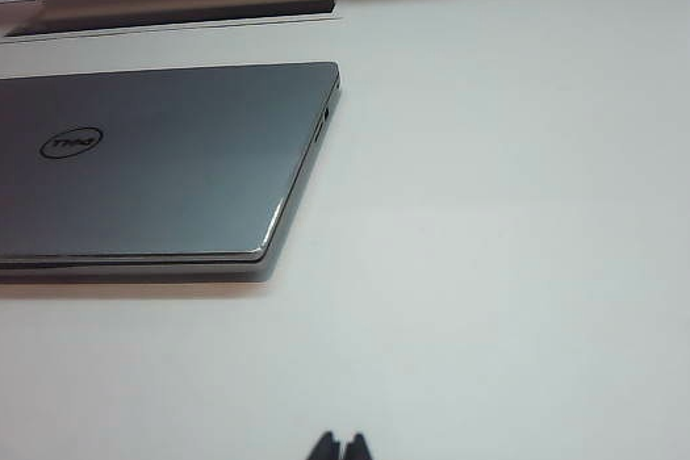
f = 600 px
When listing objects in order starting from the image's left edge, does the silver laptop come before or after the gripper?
Before.
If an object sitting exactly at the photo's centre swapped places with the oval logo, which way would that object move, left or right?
Left.
